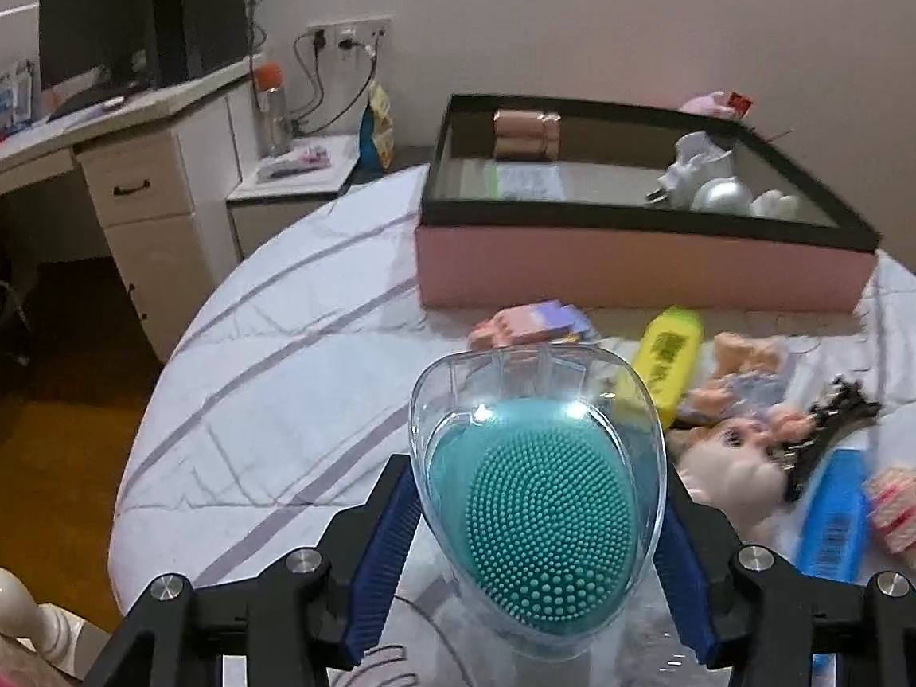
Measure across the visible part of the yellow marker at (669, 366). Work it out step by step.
True size ≈ 2.4 cm
Edge pixels: (635, 354), (691, 374)
Size in pixels = √((691 − 635)² + (374 − 354)²) = 59 px
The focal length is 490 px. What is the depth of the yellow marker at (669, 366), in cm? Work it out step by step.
Distance = focal length × true size ÷ size in pixels = 490 × 2.4 ÷ 59 = 19.9 cm
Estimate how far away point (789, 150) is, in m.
1.379
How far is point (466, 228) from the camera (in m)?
0.223
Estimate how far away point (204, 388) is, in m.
0.188
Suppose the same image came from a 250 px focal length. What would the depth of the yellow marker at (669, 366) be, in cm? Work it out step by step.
Distance = focal length × true size ÷ size in pixels = 250 × 2.4 ÷ 59 = 10.2 cm
